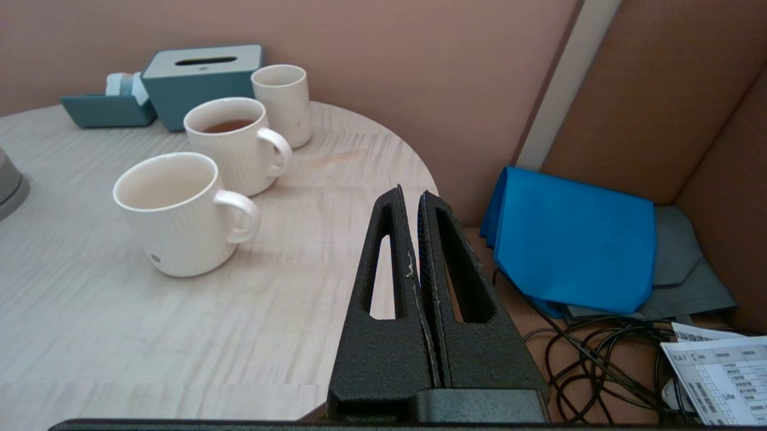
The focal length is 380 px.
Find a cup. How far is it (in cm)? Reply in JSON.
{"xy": [179, 215], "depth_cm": 34.3}
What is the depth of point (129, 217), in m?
0.343
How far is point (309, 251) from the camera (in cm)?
42.6
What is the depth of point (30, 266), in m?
0.414
